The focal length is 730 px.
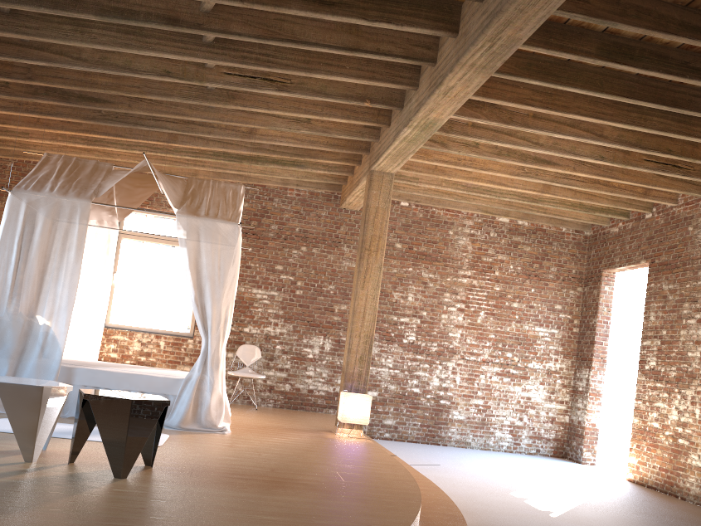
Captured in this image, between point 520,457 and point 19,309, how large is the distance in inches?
290

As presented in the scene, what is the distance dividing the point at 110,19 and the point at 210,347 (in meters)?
3.18

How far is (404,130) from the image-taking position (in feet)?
23.4

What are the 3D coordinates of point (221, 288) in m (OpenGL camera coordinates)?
(-1.31, -0.26, -7.43)

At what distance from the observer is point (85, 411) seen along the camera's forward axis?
4.83m

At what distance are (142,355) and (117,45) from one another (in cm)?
546

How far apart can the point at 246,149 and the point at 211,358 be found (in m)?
3.09

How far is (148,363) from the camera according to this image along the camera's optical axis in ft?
34.8

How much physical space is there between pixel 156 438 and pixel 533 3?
12.0 ft

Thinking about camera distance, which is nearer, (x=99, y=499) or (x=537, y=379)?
(x=99, y=499)

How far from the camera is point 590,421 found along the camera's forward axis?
36.1 ft

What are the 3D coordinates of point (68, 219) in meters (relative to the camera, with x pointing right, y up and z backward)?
(-2.74, 0.42, -7.23)

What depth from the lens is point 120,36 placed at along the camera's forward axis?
20.7 feet

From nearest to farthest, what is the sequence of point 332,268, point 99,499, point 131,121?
point 99,499 → point 131,121 → point 332,268

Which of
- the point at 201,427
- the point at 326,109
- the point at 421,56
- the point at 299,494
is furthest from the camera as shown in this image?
the point at 326,109

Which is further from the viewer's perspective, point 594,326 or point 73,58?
point 594,326

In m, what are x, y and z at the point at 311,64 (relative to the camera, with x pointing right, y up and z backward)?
(-0.35, 1.73, -6.54)

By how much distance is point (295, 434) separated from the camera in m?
7.83

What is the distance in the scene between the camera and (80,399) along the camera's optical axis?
15.1ft

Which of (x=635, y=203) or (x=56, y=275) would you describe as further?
(x=635, y=203)

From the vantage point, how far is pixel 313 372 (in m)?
11.0

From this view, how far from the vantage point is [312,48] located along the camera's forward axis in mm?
5992

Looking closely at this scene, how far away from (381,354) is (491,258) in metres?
2.35
